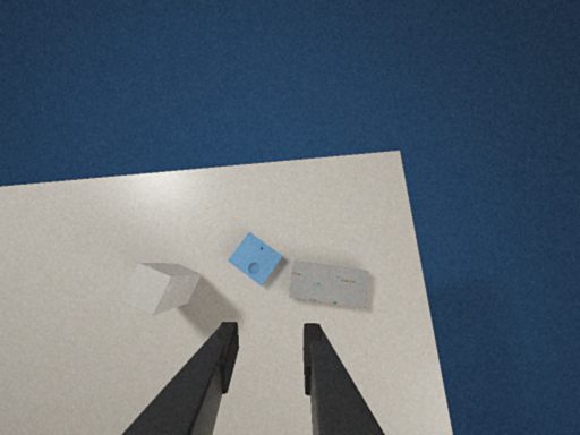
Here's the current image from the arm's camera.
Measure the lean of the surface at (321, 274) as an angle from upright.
90°.
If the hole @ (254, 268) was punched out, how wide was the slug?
2 centimetres.
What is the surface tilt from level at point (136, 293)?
0°.
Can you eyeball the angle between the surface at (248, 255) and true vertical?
90°.
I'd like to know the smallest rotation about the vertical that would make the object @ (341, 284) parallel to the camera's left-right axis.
8°.
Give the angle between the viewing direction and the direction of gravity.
10°.
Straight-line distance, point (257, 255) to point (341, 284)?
14 centimetres.
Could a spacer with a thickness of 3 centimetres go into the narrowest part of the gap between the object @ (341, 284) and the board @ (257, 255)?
No.
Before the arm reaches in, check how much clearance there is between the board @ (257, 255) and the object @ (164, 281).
5 centimetres.
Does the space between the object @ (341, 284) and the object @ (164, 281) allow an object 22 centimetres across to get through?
No.
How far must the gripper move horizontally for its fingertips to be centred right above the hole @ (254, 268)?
5 centimetres.
